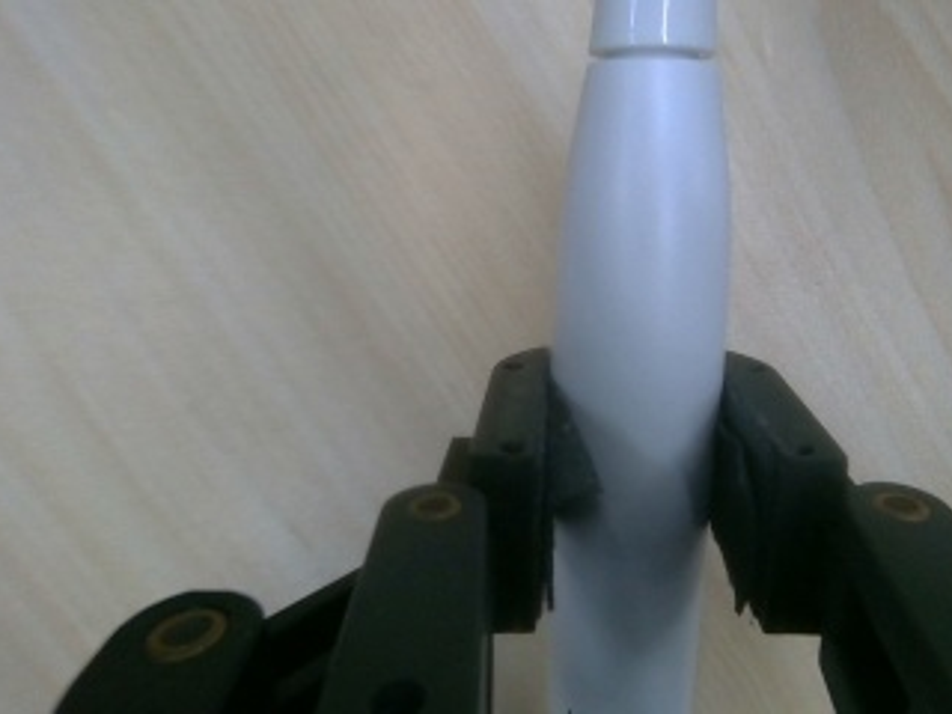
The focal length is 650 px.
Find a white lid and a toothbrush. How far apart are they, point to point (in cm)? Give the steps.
White lid: pixel (658, 34), depth ≈ 7.7 cm
Toothbrush: pixel (644, 242), depth ≈ 8.0 cm
Difference across the image ≈ 2.4 cm
Depth difference = 8.0 - 7.7 = 0.3 cm
Total distance = sqrt(difference across the image^2 + depth difference^2) = sqrt(2.4^2 + 0.3^2) = 2.4 cm
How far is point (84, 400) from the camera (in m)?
0.142
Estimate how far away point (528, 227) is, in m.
0.140
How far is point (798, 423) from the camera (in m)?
0.079
